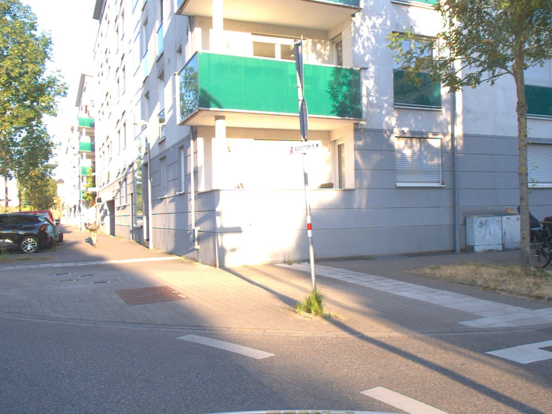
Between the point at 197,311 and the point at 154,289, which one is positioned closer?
the point at 197,311

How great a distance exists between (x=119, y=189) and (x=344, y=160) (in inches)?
798

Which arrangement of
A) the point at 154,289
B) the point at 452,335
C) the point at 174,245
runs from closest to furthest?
1. the point at 452,335
2. the point at 154,289
3. the point at 174,245

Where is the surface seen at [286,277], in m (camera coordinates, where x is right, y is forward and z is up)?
(0.21, 11.21, -1.35)

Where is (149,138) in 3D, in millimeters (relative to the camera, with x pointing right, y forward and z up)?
(-4701, 20665, 2434)

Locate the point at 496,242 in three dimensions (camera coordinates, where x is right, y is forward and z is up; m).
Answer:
(6.57, 16.52, -1.01)

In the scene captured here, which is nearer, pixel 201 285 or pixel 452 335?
pixel 452 335

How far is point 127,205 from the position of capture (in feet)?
96.3

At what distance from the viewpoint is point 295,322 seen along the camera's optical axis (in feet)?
24.4

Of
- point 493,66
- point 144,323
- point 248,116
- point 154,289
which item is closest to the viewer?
point 144,323

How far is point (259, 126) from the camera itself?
1508 cm

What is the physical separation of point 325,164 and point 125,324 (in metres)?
9.64

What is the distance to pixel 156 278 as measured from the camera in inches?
457

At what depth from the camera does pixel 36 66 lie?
53.9 ft

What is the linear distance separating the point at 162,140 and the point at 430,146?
929 cm

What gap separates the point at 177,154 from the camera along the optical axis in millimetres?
17414

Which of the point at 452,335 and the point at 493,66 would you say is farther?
the point at 493,66

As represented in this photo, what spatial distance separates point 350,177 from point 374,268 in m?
3.67

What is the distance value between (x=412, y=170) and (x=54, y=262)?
10.6m

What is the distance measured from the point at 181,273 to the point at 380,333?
21.2 feet

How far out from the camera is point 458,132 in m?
16.1

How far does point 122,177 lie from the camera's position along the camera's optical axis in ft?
102

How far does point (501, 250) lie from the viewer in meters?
16.2
